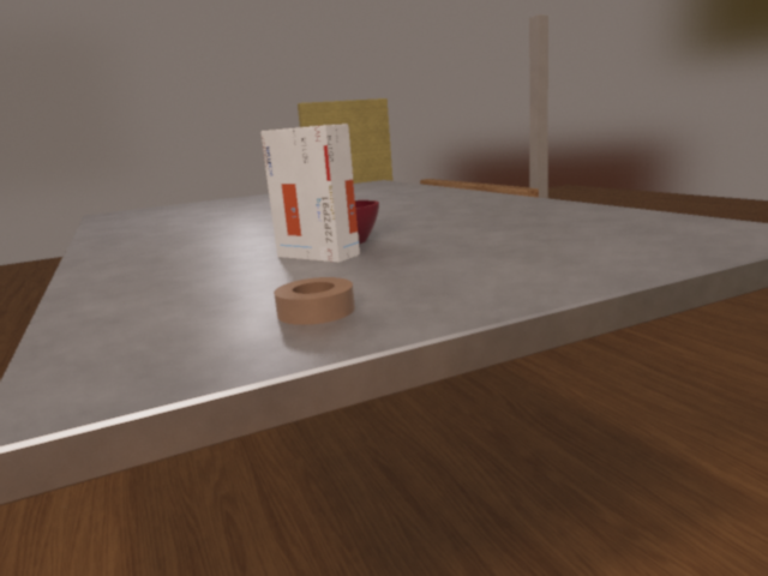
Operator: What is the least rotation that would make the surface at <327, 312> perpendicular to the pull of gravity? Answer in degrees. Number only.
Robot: 90
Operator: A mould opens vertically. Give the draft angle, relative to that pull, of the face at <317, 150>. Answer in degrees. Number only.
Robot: 0
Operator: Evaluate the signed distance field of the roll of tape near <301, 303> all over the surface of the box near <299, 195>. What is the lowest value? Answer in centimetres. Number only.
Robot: 13.0
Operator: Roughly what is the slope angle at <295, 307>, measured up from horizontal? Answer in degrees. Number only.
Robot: 90
